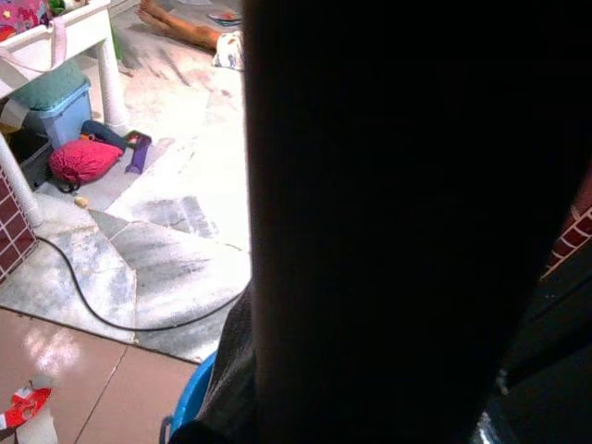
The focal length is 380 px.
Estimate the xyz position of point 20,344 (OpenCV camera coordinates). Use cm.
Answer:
(-55.2, 25.6, 75.5)

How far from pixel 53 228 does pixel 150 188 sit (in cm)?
26.7

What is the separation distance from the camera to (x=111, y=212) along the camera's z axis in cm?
101.4

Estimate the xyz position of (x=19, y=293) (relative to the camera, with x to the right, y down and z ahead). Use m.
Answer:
(-0.602, 0.166, 0.821)

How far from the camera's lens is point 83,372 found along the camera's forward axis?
74.2cm

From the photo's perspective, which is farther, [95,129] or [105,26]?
[95,129]

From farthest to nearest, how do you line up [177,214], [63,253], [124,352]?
[177,214], [63,253], [124,352]

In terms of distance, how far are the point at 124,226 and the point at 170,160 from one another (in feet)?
0.975

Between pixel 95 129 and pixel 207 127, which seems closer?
pixel 95 129

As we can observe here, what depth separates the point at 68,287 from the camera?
2.792 ft

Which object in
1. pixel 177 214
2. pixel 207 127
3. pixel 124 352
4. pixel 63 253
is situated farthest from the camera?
pixel 207 127

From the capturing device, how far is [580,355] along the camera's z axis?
51.3cm

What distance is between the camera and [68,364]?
0.745 meters

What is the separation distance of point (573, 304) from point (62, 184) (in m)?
1.171

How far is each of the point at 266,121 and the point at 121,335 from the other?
879 mm

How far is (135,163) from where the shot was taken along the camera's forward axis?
45.29 inches

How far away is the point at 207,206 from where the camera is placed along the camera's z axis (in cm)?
109.3

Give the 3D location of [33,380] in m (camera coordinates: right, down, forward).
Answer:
(-0.497, 0.311, 0.715)

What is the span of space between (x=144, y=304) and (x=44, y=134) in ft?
1.837

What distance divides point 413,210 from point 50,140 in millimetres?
1197

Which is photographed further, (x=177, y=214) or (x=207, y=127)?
(x=207, y=127)

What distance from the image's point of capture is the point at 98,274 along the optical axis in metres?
0.885

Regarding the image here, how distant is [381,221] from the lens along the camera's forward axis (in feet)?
0.172
